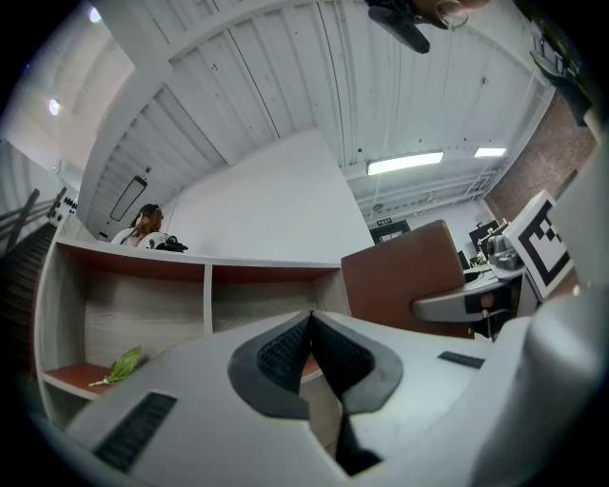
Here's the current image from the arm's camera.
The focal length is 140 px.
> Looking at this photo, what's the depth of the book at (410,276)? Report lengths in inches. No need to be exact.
Around 6 in
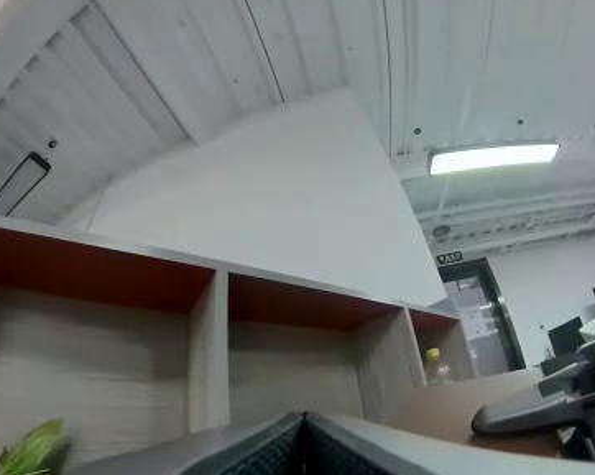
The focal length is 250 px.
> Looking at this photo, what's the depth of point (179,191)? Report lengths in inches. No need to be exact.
Around 53 in
